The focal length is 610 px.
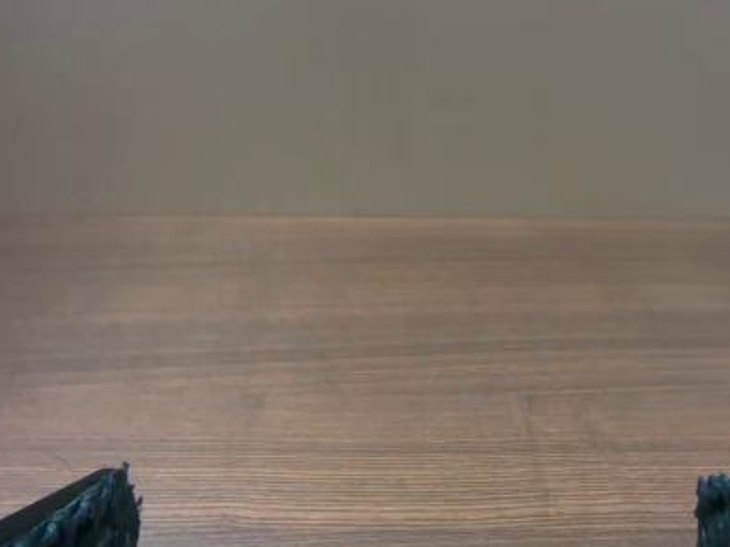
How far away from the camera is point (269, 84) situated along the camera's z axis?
57.5 centimetres

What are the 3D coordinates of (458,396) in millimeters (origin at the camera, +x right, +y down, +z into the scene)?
(59, 78, 377)

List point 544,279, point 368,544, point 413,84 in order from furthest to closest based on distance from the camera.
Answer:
point 413,84
point 544,279
point 368,544

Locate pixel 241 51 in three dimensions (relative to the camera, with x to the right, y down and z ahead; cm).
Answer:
(-10.9, -19.9, 56.3)

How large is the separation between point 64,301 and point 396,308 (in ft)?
0.86

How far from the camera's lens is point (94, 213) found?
652 millimetres

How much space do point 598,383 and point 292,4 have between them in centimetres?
40.6

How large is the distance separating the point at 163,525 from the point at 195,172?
0.40 metres

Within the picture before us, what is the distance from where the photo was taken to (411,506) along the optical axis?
0.997 feet

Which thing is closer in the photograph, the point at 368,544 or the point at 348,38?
the point at 368,544

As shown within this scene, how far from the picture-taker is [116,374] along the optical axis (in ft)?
1.36

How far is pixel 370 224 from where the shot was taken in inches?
24.00

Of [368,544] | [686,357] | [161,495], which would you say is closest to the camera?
[368,544]

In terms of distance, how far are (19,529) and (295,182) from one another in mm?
561

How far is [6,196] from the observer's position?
2.129 ft

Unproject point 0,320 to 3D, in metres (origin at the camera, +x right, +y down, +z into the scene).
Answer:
(-0.269, 0.035, 0.479)

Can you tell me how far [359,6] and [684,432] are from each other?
429mm

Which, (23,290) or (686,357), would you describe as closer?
(686,357)

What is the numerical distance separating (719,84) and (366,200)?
1.173ft

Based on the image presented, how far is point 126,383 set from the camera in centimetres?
40.5

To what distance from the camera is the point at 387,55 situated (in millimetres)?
555

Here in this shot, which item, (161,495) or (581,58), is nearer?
(161,495)

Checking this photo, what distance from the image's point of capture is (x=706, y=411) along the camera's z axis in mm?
351
